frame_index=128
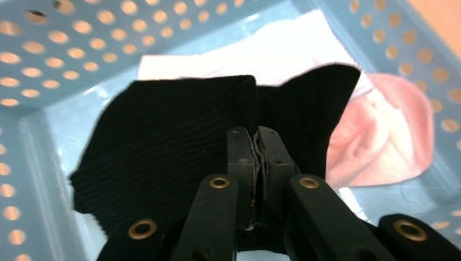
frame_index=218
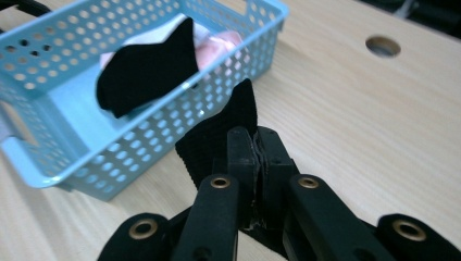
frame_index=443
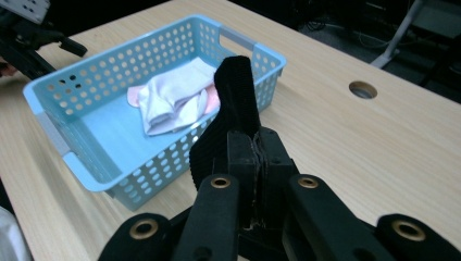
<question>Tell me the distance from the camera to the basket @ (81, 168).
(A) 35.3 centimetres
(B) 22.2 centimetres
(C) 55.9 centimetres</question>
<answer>B</answer>
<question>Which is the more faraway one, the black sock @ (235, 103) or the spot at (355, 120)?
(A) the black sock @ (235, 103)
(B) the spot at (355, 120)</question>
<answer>B</answer>
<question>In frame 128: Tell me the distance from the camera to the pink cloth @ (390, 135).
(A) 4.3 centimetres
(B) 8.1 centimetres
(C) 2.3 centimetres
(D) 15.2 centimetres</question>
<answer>D</answer>
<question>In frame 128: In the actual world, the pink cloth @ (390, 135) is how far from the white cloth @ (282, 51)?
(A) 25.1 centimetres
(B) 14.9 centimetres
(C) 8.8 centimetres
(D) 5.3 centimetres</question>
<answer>C</answer>
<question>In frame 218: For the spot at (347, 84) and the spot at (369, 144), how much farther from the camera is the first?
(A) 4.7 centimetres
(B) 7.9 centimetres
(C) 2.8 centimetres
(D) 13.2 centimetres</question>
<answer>A</answer>
